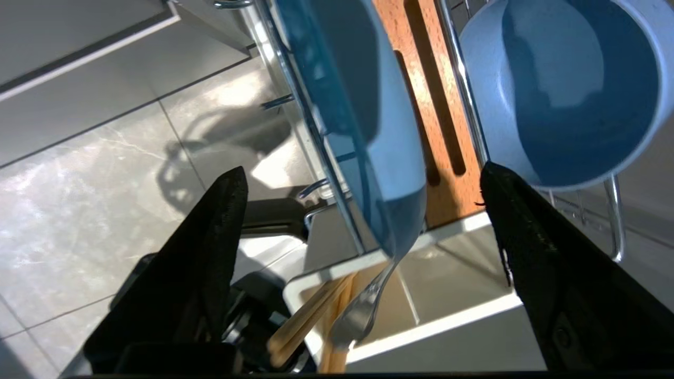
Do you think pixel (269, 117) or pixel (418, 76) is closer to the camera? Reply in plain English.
Pixel (418, 76), by the look of it.
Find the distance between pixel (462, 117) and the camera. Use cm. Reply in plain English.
The camera is 20.9 cm from pixel (462, 117).
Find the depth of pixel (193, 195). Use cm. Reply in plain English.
Its depth is about 83.2 cm.
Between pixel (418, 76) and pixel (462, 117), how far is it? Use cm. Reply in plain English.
Close to 3.7 cm.
